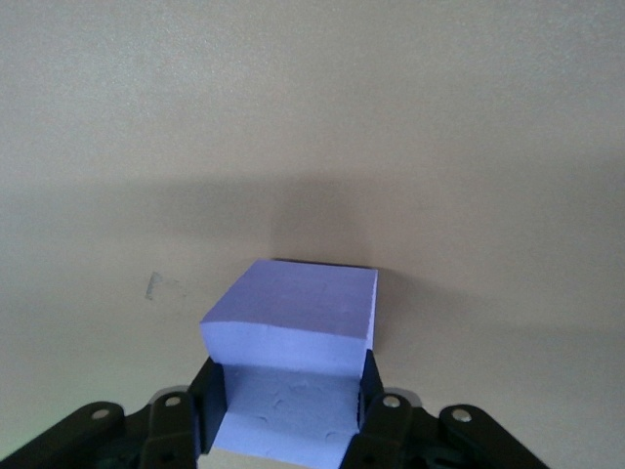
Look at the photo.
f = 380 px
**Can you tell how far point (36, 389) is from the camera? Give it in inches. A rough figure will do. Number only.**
11

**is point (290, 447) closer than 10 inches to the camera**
yes

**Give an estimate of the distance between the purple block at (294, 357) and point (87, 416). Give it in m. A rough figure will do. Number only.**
0.06

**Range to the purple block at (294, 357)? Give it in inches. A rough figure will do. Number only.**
5

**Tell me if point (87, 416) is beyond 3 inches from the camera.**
yes

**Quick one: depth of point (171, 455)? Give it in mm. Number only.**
84

